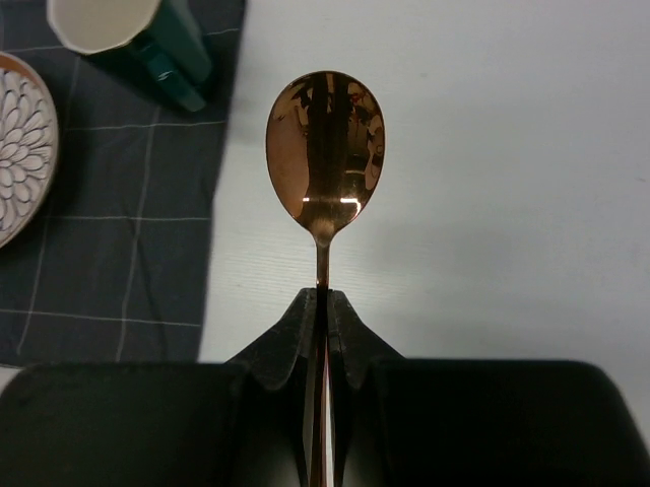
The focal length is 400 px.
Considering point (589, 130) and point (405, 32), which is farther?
point (405, 32)

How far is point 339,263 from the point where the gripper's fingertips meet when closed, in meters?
0.169

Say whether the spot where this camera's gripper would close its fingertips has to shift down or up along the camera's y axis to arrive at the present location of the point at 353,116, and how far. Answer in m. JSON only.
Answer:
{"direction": "up", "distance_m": 0.063}

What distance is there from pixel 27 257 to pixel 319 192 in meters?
0.353

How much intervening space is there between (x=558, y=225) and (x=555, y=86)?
109mm

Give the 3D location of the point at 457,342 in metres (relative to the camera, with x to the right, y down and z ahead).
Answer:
(0.100, 0.074, 0.292)

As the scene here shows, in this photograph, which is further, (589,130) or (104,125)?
(104,125)

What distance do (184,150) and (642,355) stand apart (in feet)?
1.258

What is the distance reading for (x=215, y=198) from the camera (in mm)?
345

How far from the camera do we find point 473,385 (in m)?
0.032

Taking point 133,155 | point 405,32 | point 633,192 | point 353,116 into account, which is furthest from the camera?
point 133,155

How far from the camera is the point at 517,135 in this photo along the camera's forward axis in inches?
12.04

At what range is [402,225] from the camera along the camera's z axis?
1.024 ft

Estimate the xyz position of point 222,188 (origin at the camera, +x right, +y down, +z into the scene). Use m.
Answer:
(-0.085, -0.046, 0.346)

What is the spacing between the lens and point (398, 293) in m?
0.305

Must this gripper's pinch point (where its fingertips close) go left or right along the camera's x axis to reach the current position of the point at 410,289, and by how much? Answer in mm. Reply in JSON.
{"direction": "right", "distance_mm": 68}

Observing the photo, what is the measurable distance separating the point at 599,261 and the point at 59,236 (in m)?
0.447

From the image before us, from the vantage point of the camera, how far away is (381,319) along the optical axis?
305 mm

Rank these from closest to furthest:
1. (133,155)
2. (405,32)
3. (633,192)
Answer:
(633,192) < (405,32) < (133,155)

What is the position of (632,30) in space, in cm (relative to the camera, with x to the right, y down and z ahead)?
(23.6, -16.1, 30.1)

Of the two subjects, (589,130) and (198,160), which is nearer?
(589,130)

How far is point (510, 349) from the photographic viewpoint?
0.935 ft

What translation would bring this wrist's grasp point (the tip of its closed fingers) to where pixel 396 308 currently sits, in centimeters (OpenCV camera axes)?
(5.7, 3.0, 15.5)

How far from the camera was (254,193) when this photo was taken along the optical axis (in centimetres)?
34.0

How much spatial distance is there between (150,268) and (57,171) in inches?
5.64

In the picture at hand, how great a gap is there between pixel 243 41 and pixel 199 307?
243 millimetres

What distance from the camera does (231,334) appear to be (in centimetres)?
32.6
